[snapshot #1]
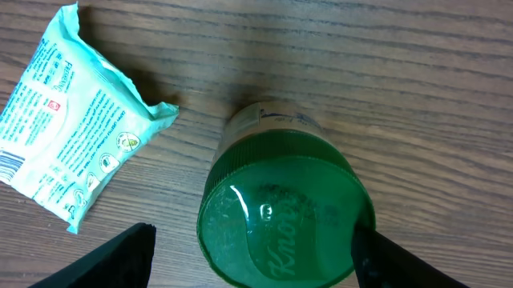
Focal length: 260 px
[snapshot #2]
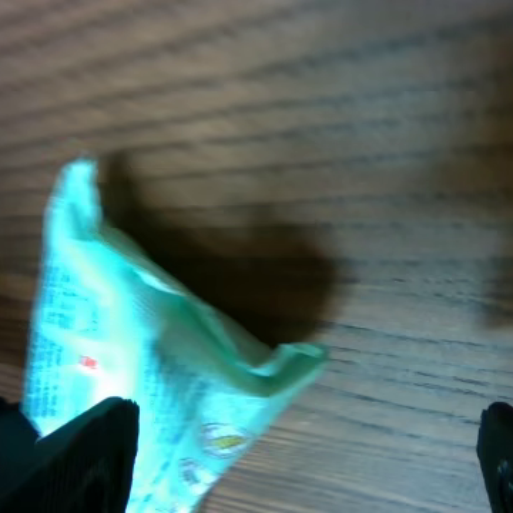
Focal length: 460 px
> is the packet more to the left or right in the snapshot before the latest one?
left
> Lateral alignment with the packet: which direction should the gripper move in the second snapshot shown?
left
